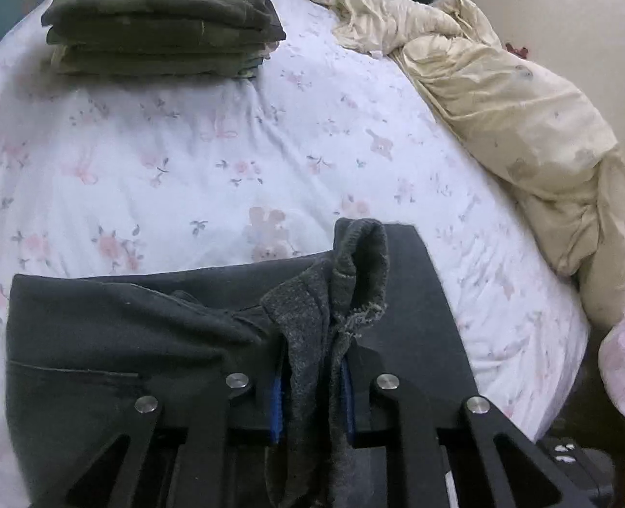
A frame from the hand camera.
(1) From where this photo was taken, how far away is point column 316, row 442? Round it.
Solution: 9 cm
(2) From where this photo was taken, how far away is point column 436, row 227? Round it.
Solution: 40 cm
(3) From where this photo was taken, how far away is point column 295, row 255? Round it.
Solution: 30 cm
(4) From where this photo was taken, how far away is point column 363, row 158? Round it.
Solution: 41 cm
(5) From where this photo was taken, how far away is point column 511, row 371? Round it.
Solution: 33 cm
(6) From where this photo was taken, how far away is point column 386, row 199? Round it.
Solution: 38 cm
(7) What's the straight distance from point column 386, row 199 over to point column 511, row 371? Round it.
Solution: 31 cm
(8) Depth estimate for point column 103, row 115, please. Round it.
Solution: 27 cm
